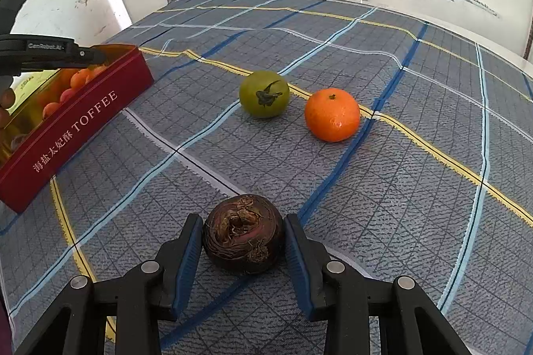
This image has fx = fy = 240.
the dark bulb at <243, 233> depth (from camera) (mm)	107
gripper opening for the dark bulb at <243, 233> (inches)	1.5
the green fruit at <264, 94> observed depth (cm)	16.6
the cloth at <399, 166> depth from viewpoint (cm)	13.5
